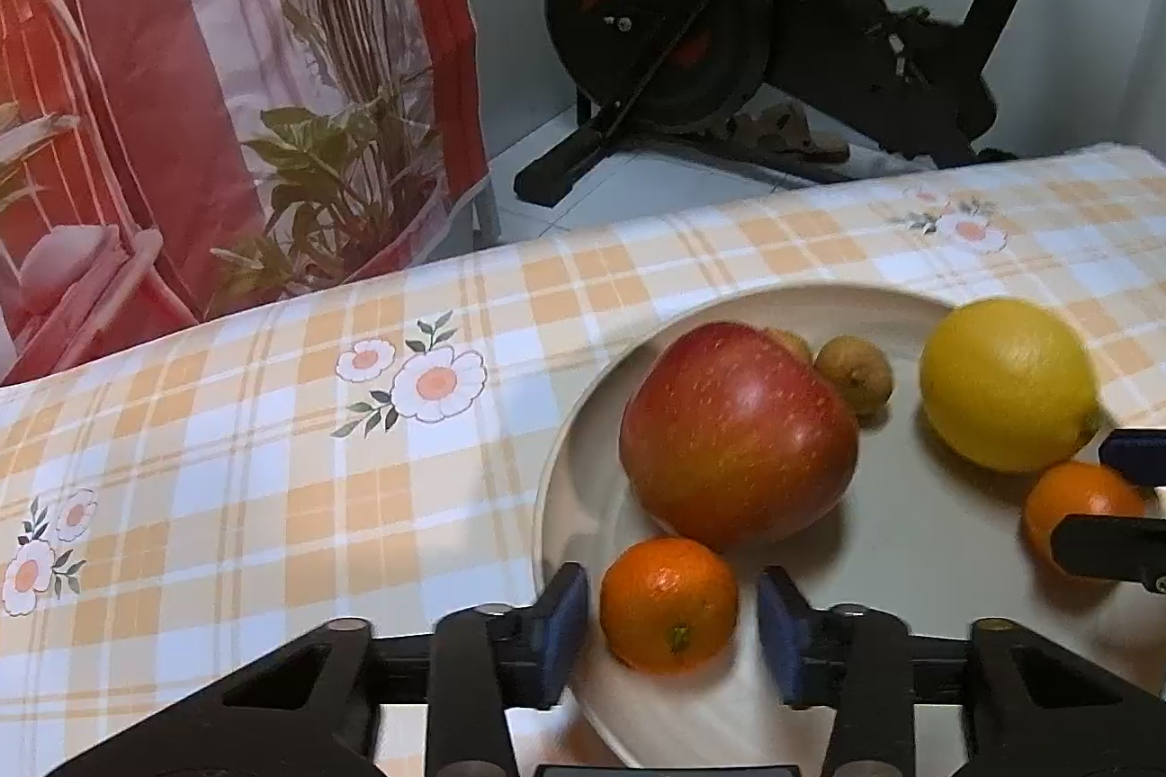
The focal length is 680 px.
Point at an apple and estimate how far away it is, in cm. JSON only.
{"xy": [735, 442], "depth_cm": 16.2}
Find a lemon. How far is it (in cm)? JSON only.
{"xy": [1005, 374], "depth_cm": 18.1}
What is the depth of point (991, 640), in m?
0.090
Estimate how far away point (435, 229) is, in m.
0.818
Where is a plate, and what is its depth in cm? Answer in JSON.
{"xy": [919, 540], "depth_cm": 19.9}
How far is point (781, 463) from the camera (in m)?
0.163
